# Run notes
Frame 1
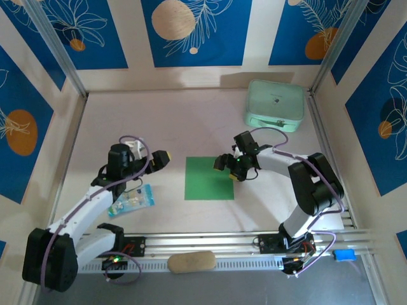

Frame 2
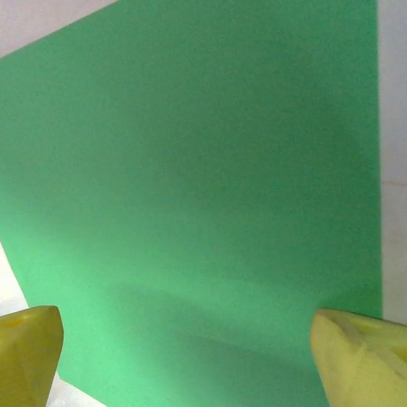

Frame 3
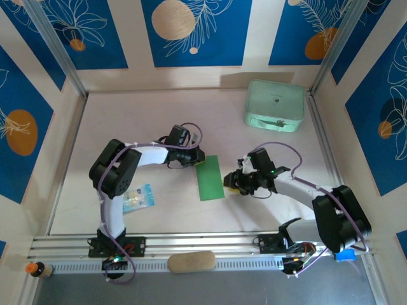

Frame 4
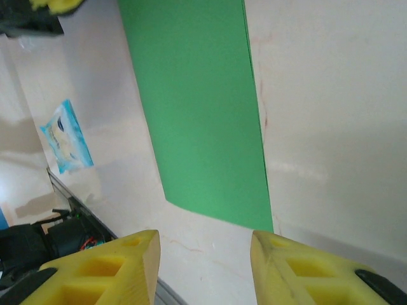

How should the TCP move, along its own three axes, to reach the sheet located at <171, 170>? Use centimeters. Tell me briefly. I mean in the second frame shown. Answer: 1 centimeter left, 4 centimeters up and 2 centimeters forward in the hand's frame.
